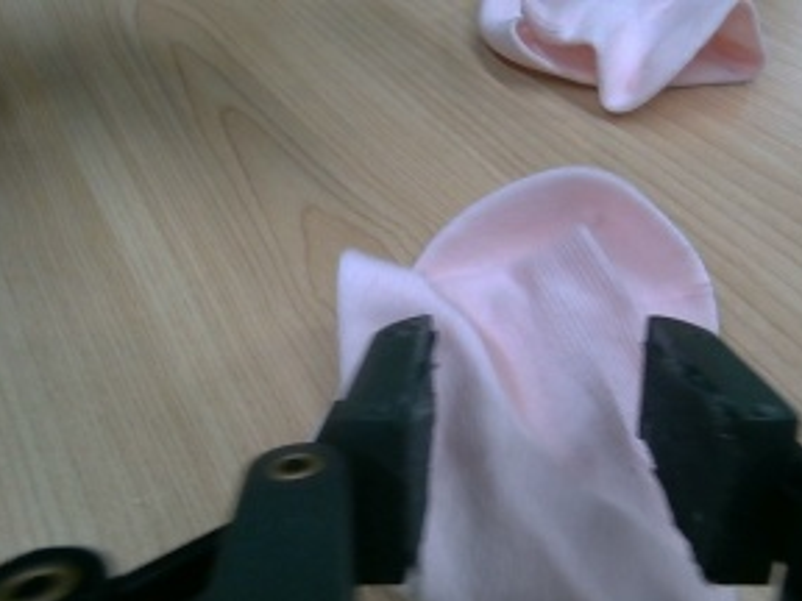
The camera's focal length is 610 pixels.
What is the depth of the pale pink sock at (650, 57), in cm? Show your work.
Real size ≈ 8.8 cm
Edge pixels: (505, 57), (761, 57)
Apparent size = 761 - 505 = 256 px
Distance from the camera = focal length × real size / apparent size = 610 × 8.8 / 256 = 21.0 cm
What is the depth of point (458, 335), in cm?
11.0
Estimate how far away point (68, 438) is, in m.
0.124
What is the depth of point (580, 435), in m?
0.101
